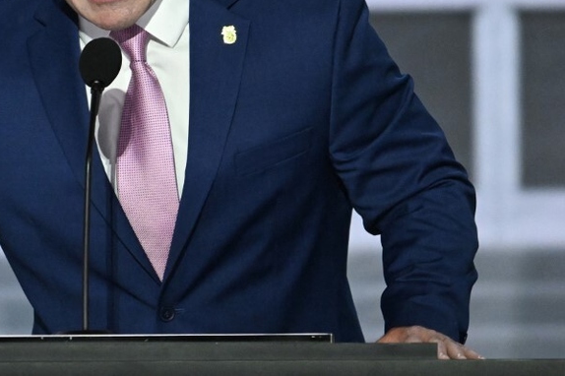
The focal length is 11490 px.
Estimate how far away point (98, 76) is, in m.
13.323
